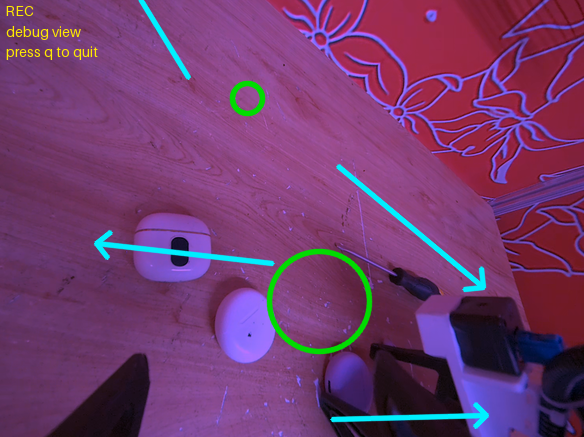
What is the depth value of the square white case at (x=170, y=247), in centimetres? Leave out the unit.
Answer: 18.1
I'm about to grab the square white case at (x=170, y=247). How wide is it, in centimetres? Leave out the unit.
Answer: 5.3
